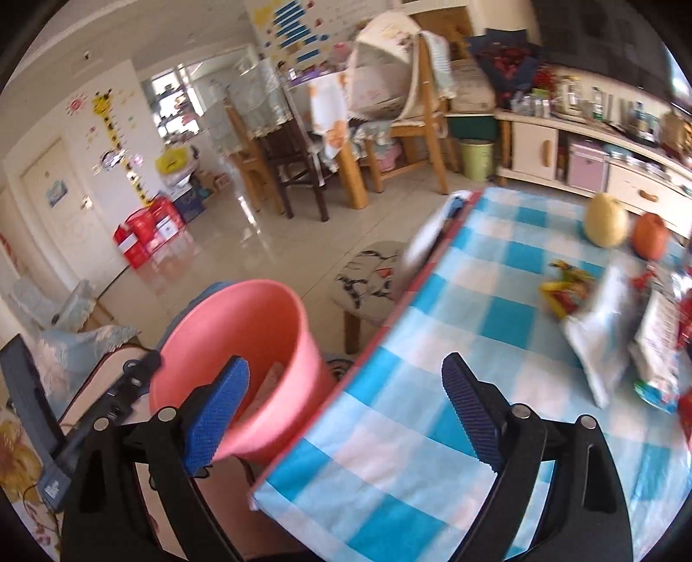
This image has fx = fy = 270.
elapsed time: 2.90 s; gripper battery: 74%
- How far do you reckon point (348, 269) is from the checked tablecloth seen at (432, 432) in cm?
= 52.0
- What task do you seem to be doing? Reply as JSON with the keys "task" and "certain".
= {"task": "possibly tidying or picking up items from the table; the gripper is open and empty", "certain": false}
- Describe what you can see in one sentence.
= My open gripper is in a home's living and dining area, beside a table with a blue and white checked cover that holds snack packets and two round fruit-like objects, with a pink tub to the left and chairs and a cabinet behind.
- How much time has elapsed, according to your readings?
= 2.90 s
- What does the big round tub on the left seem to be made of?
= Pink plastic, it seems.
